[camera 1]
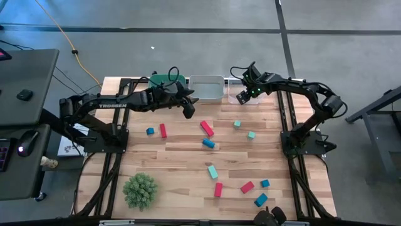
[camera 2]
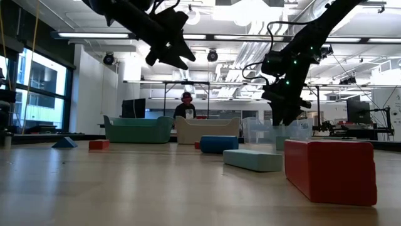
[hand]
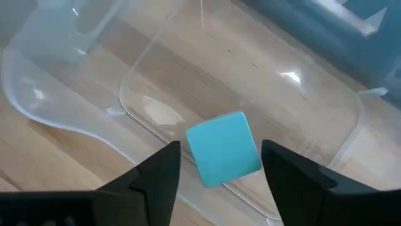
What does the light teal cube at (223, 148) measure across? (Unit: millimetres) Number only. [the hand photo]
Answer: 30
